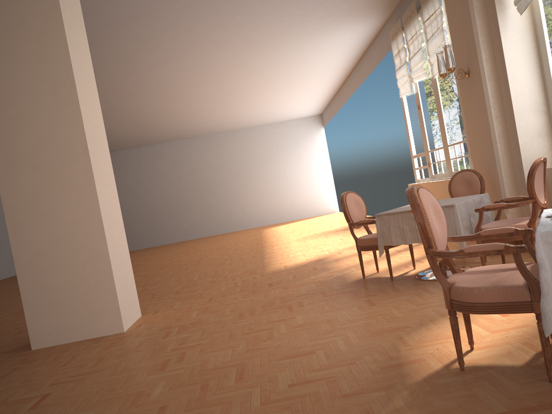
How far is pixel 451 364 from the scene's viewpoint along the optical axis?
2.43 metres

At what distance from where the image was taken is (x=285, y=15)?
8074 mm

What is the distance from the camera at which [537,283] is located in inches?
79.4

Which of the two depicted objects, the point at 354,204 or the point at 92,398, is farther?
the point at 354,204

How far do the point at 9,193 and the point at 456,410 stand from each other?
4.26m

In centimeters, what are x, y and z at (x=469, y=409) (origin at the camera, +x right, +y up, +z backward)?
(79, -80, -195)

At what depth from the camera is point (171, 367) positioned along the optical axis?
3.22 metres

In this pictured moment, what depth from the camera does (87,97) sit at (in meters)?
4.78

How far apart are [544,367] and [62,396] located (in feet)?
9.11

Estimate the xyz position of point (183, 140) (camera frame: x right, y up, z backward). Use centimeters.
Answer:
(-371, 287, -1907)

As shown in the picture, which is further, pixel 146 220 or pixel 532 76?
pixel 146 220

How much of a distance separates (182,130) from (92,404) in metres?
15.0

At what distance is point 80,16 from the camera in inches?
199

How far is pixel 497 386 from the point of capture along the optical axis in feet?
6.91

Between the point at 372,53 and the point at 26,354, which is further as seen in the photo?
the point at 372,53

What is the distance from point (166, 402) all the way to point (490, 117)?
13.6 feet

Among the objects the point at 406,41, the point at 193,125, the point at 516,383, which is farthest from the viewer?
the point at 193,125

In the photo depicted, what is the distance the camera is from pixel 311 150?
1925cm

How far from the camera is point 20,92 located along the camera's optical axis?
14.8 ft

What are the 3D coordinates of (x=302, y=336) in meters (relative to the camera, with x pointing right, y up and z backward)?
(0.18, -0.87, -3.38)

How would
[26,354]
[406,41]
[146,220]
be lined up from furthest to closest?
[146,220]
[406,41]
[26,354]

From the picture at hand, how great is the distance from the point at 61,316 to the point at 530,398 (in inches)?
159

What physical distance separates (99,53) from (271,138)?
11.3 meters
